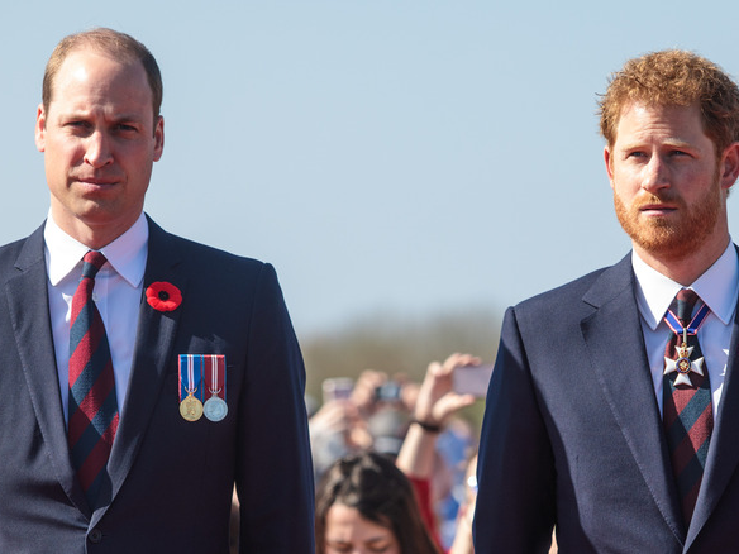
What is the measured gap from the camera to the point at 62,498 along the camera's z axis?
8083 mm

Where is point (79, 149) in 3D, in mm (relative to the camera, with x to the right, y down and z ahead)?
(-817, -358, 8239)

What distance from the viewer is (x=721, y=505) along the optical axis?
830 centimetres

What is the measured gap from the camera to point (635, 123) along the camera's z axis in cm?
873

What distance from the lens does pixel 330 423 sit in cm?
2371

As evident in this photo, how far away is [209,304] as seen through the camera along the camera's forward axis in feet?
28.6

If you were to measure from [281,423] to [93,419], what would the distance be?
62cm

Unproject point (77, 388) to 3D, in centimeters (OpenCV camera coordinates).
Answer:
(-82, 32, 825)

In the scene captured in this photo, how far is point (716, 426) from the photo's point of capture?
839 centimetres

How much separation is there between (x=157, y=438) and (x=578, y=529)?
4.24 ft

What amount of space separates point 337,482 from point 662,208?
4800 mm

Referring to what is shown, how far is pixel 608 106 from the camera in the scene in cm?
912

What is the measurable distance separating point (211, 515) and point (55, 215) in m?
1.04

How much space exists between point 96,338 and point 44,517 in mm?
587

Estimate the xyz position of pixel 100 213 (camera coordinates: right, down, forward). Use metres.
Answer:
(-0.77, -0.18, 8.35)

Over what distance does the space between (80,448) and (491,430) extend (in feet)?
4.53

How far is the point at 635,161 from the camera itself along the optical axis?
8652mm

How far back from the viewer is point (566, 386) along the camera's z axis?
29.0 ft
